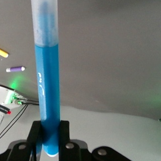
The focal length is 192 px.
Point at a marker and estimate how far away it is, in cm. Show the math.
Location: (46, 81)
Edges: (36, 70), (59, 70)
Size in pixels = 59 - 36 = 23 px
Real size ~ 1.6 cm
Distance from the camera = focal length * real size / size in pixels = 192 * 1.6 / 23 = 13.4 cm
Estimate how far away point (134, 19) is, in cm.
31.8
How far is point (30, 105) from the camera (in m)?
1.35
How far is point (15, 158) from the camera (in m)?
0.11
